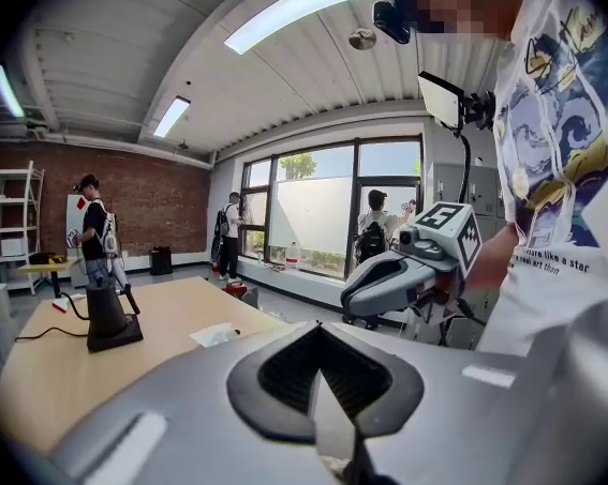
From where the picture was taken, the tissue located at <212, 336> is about 1.1 feet away.
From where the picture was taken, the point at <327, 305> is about 7.3 feet away.
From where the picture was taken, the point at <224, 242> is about 10.2 feet away.
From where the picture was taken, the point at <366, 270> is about 0.7 feet away.
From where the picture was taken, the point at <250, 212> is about 11.6 feet away.
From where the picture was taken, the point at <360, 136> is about 6.8 feet away.
